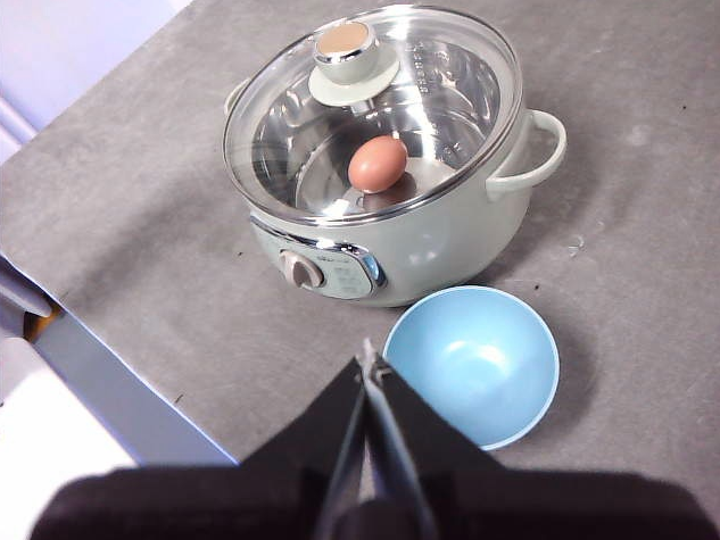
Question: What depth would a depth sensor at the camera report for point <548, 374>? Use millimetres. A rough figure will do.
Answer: 333 millimetres

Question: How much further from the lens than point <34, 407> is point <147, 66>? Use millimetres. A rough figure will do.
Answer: 308 millimetres

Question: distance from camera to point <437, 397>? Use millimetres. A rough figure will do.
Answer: 389 millimetres

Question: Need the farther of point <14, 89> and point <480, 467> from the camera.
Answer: point <14, 89>

